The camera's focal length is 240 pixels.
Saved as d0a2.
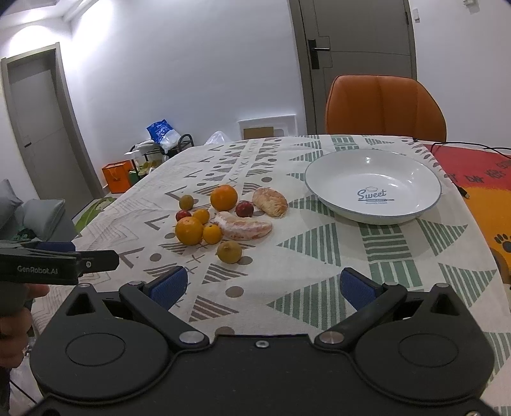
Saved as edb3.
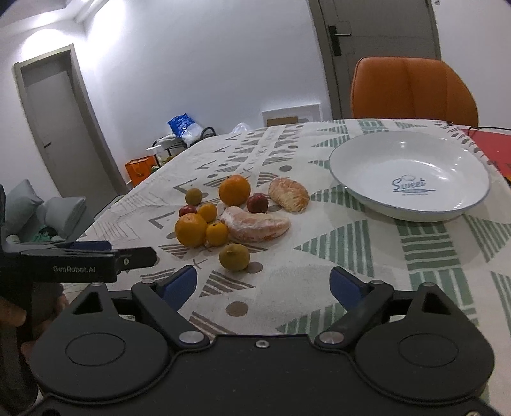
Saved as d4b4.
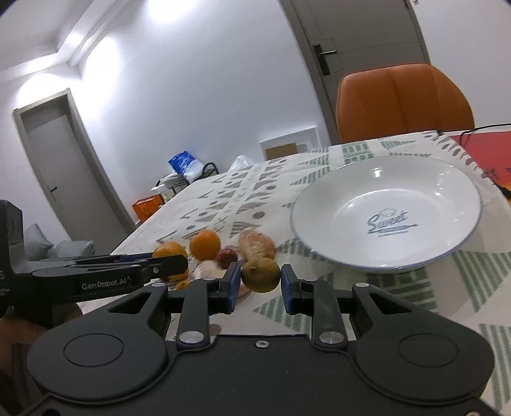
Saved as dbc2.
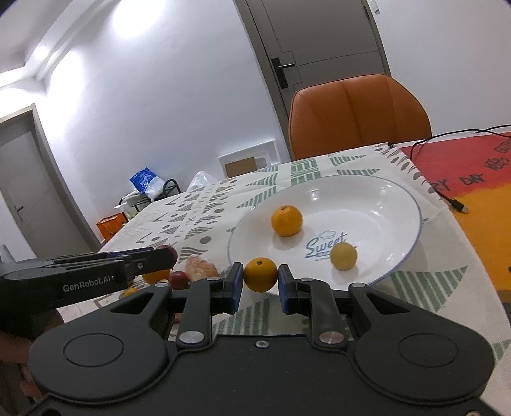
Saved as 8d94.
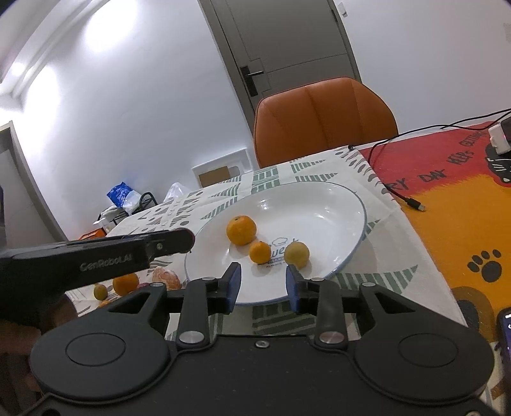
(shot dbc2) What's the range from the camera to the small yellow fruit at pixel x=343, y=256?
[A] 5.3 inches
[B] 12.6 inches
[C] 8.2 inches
[C]
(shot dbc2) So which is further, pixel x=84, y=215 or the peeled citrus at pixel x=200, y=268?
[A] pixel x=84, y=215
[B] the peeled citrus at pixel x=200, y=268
[A]
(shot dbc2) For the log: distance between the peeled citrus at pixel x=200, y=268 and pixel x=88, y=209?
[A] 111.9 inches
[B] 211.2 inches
[A]
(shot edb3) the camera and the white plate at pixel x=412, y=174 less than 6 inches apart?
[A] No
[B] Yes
[A]
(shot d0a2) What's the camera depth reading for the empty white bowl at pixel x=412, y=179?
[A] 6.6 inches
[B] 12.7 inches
[B]
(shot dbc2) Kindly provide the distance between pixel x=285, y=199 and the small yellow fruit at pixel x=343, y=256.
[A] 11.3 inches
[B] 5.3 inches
[B]
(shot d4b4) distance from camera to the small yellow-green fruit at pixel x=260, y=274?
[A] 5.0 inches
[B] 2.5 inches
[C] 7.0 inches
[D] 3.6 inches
[A]
